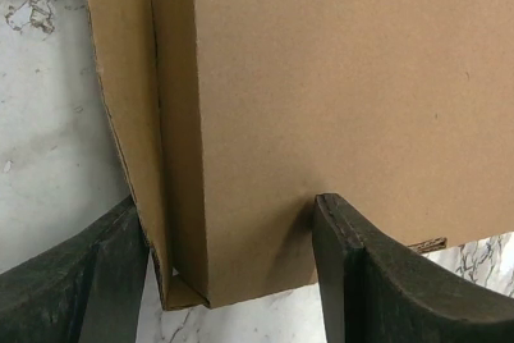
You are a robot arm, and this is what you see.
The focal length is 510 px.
Operator: Looking at the image, does the brown paper box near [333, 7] sit to the right of the end effector?
Robot: yes
Operator: Would the hand remain short of the brown paper box following a 0.08 m forward move along its axis?
Robot: no
